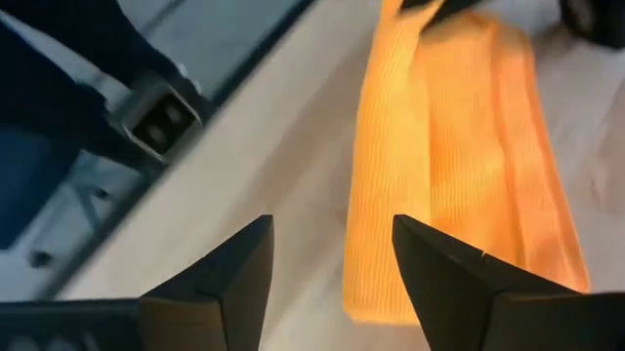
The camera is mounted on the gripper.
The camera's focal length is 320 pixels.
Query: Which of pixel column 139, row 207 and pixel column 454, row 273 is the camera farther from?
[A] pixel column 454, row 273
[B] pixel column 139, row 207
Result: [B]
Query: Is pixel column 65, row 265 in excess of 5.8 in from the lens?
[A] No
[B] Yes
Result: [B]
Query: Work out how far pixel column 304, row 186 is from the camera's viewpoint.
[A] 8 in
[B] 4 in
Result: [A]
